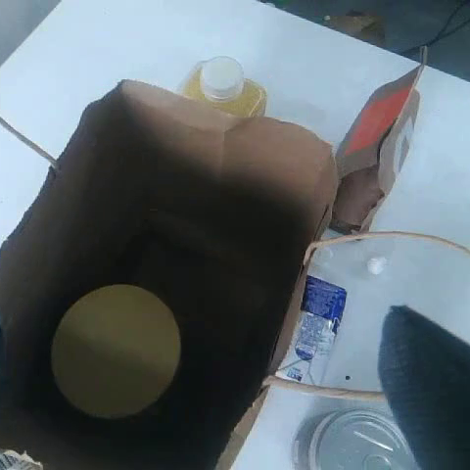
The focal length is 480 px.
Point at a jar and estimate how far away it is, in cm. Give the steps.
Location: (117, 351)
Endpoints: (116, 285), (116, 417)
Span in pixels = 417 − 285 = 132 px
Real span ≈ 9.0 cm
Distance = focal length × real span / span in pixels = 480 × 9.0 / 132 = 32.7 cm
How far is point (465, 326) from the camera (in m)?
0.50
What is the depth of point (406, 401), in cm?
10.7
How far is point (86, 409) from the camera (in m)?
0.33
